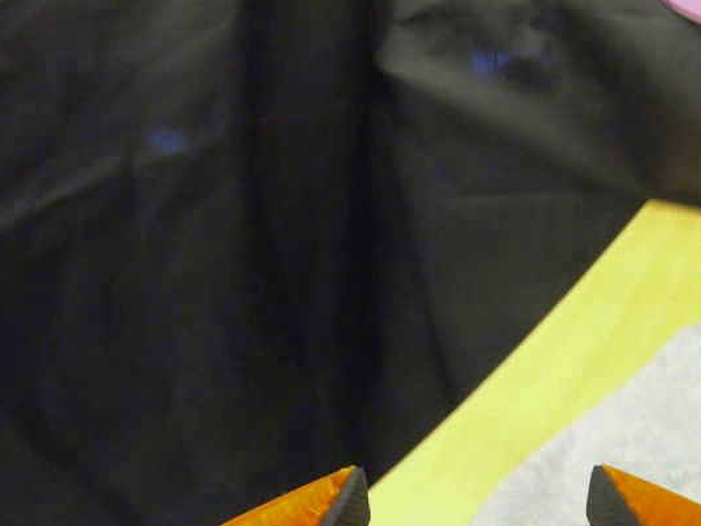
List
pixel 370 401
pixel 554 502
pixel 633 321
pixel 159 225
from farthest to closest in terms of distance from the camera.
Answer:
1. pixel 370 401
2. pixel 159 225
3. pixel 633 321
4. pixel 554 502

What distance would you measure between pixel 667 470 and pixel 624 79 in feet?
1.90

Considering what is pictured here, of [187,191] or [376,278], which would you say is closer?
[187,191]

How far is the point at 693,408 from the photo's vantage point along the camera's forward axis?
7.77 inches

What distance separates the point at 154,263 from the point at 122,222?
5.5 cm

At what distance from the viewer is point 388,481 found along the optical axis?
0.23 m

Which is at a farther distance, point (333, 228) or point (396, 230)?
point (396, 230)

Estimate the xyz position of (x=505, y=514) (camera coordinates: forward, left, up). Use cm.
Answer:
(17.4, -7.2, -15.1)

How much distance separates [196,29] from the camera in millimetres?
339

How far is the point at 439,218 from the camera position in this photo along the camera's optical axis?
2.264 ft

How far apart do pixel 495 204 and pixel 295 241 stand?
13.29 inches

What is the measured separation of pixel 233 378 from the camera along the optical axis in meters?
0.46

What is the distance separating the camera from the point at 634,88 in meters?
0.46

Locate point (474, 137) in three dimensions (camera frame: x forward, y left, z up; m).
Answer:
(0.609, -0.180, 0.226)

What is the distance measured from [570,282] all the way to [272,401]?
525 mm

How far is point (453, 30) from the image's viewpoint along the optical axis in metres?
0.55

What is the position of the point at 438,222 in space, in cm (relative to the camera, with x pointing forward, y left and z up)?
(69.5, -14.6, 7.8)

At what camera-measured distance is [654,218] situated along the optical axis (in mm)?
509

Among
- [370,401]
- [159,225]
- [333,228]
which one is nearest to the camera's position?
[159,225]

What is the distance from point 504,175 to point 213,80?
1.505ft

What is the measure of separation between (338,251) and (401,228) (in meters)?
0.18

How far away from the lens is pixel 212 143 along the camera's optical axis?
38.9cm

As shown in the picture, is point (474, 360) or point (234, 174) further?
point (474, 360)
